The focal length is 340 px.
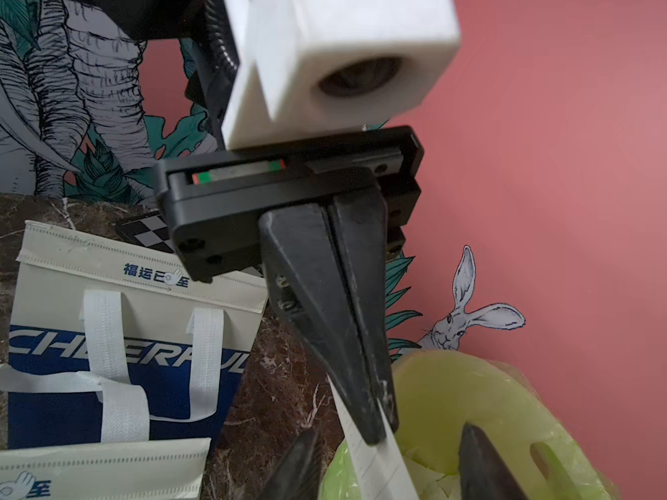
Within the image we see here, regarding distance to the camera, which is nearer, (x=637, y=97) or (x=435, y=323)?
(x=637, y=97)

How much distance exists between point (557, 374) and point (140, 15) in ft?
1.948

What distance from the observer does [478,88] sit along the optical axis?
58.6 centimetres

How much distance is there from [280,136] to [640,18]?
56.7 centimetres

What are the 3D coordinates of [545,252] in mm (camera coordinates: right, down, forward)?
(337, 3, 487)

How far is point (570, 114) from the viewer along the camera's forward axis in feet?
1.514

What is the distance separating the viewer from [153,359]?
0.373m

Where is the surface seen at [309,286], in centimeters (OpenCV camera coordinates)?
(-0.7, 1.1, 11.4)

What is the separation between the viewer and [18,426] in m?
0.370

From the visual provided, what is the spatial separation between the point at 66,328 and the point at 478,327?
1.834ft

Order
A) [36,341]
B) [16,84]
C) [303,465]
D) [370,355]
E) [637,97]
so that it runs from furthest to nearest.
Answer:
[16,84] > [637,97] > [36,341] > [370,355] > [303,465]

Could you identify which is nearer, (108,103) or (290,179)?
(290,179)

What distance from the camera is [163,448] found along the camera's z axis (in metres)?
0.219

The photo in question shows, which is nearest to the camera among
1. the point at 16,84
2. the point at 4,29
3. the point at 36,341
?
the point at 36,341

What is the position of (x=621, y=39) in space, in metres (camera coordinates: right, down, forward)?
(0.399, -0.273, 0.410)

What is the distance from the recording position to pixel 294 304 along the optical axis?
153 mm

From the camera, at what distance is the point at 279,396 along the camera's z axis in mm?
575

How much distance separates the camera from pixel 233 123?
108 mm

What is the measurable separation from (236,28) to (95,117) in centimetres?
74.3

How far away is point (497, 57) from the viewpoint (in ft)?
1.829

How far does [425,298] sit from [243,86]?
2.117ft

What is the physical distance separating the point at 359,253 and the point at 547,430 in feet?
1.193
